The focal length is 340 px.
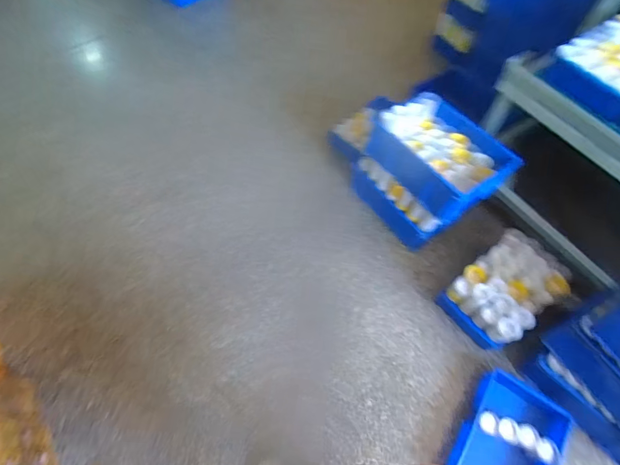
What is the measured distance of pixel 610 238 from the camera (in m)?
1.30

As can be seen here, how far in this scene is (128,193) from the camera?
1.67m

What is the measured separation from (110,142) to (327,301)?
4.726 feet

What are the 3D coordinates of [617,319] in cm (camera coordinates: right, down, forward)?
(86.2, 24.4, 95.4)

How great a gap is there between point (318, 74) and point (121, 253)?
1.45 metres

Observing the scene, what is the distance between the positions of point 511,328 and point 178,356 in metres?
1.17

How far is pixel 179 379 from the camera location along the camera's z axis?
122.5 centimetres

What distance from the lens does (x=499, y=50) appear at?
5.749ft

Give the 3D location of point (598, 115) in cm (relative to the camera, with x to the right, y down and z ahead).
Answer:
(93.9, -38.0, 110.5)

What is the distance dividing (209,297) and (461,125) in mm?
1251

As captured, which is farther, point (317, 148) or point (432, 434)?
point (317, 148)

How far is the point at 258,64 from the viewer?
6.795ft

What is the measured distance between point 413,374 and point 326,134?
4.166ft

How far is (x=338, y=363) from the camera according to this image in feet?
4.19

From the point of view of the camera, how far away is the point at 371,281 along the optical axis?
4.694 ft

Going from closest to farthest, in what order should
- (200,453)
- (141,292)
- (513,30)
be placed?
(200,453), (141,292), (513,30)

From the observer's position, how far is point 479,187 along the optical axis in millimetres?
1172

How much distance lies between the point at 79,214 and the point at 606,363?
2097mm

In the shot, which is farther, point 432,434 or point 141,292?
point 141,292

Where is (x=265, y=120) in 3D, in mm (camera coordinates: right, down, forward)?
(-256, -648, 1965)

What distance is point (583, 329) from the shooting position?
3.360ft

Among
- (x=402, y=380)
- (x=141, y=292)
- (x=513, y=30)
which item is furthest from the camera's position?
(x=513, y=30)

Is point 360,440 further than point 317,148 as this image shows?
No
